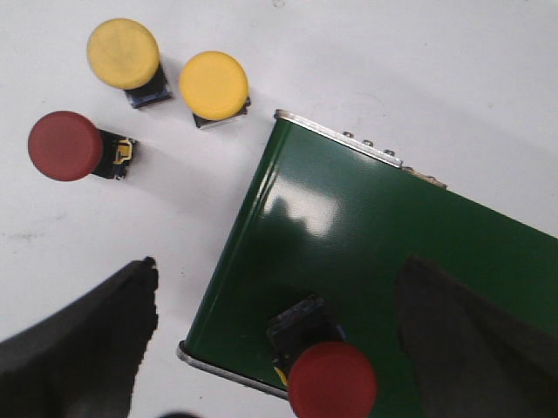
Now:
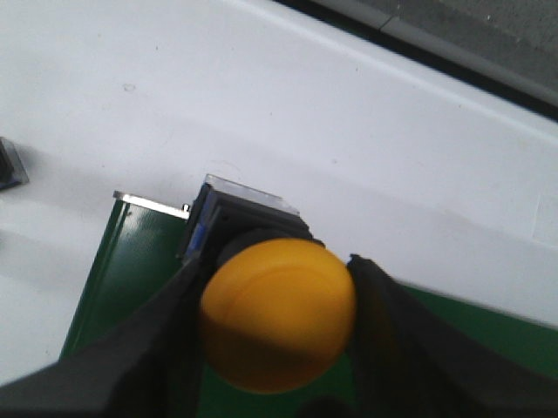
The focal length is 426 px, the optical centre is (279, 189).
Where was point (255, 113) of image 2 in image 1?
[409, 45]
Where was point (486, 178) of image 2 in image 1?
out of view
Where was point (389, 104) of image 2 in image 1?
out of view
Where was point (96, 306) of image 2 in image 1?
[255, 226]
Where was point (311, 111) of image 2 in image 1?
[471, 48]
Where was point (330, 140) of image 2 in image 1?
[489, 83]
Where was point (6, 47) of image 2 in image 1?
out of view
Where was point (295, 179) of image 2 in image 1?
[444, 123]
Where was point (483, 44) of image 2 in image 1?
out of view
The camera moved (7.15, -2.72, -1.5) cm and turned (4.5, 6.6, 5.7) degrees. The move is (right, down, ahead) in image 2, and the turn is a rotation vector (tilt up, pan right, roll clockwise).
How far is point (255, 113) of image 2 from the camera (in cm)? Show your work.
Match in image 1: (409, 45)
Lens distortion: small
Corrected for the turn = (409, 45) rotated by (-4.5, -6.6, -5.7) degrees = (342, 75)
Disparity in x = 342 - 255 = 87 px
Pixels from centre = 342 - 279 = 63 px
Depth = (focal length * move right - pixels from centre * move ahead) / disparity = (426 * 7.15 - 63 * (-1.5)) / 87 = (3045.9 - (-94.5)) / 87 = 3140.4 / 87 = 36.1 cm
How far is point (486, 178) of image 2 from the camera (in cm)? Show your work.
Match in image 1: out of view, so can't triangulate
Estimated depth ~ 40.9 cm
